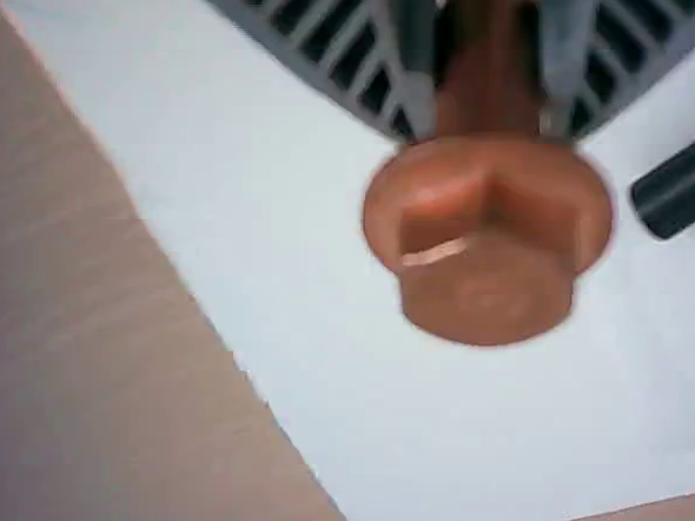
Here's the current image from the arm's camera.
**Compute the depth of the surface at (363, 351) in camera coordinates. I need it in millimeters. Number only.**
278

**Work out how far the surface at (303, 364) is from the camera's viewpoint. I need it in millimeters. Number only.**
266

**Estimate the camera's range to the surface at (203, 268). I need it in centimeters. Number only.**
27.0

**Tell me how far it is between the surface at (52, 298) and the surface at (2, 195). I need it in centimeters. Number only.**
5.6

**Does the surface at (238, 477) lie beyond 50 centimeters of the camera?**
No.

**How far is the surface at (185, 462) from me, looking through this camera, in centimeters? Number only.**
23.6

